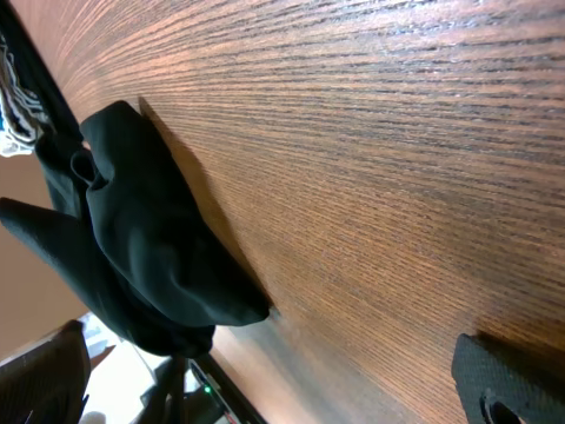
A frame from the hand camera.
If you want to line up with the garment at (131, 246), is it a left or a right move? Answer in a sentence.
With respect to the fingers, the garment at (131, 246) is located on the left.
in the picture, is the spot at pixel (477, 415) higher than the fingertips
No.
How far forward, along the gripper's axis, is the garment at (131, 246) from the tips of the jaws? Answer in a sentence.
The forward distance from the fingertips along the tool axis to the garment at (131, 246) is 0.109 meters.
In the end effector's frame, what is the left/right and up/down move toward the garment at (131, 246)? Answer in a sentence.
The gripper should go 0.082 meters to the left and 0.033 meters down.
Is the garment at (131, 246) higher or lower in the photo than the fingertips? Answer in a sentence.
In the photo, the garment at (131, 246) appears higher than the fingertips.
